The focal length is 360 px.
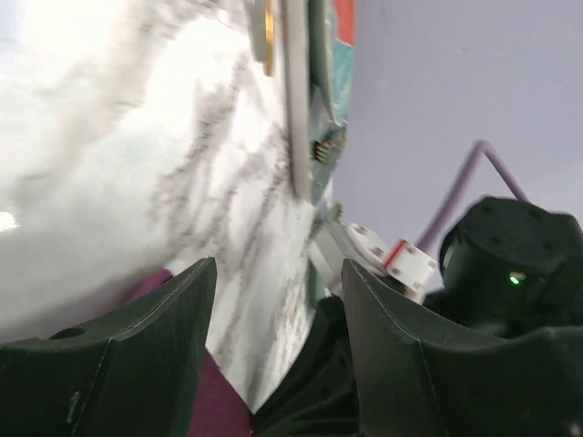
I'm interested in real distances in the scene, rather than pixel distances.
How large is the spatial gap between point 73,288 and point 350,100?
22.00 inches

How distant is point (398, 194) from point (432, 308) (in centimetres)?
42.3

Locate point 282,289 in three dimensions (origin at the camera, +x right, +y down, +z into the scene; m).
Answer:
(-0.011, 0.065, 0.344)

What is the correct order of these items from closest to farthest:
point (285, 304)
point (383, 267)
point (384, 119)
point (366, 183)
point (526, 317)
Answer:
point (383, 267) < point (526, 317) < point (285, 304) < point (384, 119) < point (366, 183)

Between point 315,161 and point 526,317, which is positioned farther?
point 315,161

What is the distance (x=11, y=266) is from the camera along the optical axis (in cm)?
8.6

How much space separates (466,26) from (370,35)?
13.7 cm

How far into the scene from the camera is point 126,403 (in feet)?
0.23

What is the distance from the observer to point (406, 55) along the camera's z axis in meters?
0.55

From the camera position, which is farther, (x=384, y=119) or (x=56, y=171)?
(x=384, y=119)

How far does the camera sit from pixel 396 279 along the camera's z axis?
18.5 cm

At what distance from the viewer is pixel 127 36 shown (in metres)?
0.12

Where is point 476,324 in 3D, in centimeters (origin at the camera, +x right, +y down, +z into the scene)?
(11.9, 6.6, 22.9)

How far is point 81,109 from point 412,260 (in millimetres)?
159

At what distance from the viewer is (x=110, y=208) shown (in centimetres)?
11.7

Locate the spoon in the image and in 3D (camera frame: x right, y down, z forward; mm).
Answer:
[269, 37], at (-18, -132, 254)

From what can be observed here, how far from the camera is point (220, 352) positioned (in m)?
0.21

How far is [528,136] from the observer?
0.55 m
